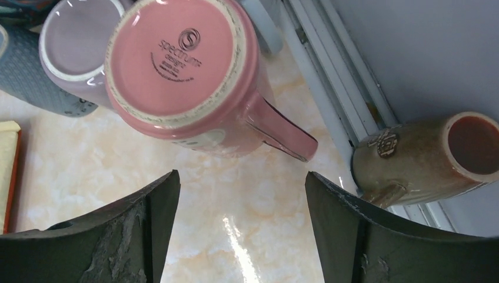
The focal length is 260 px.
closer object to fingertips the pink mug at pixel (x=189, y=91) vs the handle at pixel (x=285, y=137) = handle
